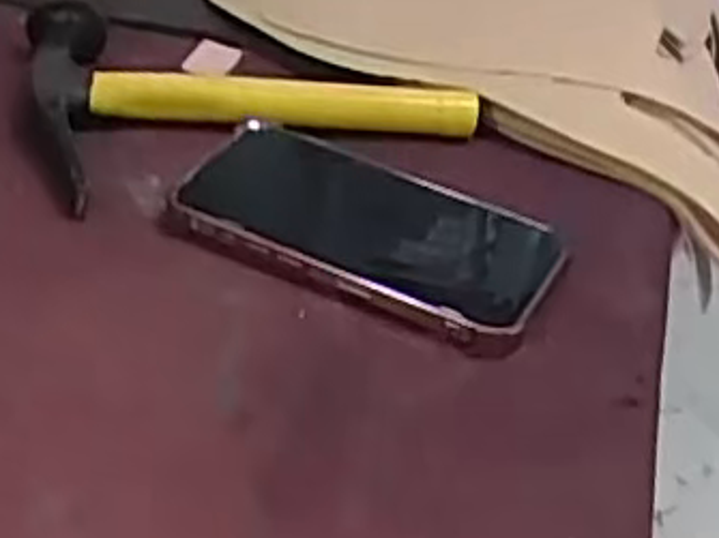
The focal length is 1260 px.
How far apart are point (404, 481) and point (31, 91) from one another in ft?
0.790

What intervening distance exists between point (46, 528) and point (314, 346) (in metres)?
0.117

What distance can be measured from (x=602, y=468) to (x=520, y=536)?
0.042 m

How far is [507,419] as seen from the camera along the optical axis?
43.3cm

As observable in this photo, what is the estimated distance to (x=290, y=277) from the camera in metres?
0.478

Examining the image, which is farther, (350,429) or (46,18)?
(46,18)

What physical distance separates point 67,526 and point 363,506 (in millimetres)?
92

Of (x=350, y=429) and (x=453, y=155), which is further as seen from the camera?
(x=453, y=155)

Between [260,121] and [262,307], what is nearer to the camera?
[262,307]

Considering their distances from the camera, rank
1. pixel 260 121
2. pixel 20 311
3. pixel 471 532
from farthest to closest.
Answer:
pixel 260 121
pixel 20 311
pixel 471 532

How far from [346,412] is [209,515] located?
2.41 inches

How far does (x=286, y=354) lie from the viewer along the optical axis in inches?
17.50

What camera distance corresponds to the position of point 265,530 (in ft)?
1.278

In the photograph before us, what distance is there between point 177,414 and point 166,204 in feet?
0.331

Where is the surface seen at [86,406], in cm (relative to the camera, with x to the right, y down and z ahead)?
(-9.2, 4.6, 42.0)

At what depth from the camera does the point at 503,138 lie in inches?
22.64

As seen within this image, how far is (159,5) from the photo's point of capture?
63.5 cm

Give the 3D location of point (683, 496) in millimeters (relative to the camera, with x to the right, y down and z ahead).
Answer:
(345, 243, 1351)

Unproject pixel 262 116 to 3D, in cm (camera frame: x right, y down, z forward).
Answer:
(-4.1, -6.4, 53.8)

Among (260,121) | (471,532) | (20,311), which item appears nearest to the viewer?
(471,532)

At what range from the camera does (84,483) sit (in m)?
0.398

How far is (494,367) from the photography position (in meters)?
0.453

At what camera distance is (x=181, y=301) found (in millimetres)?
469
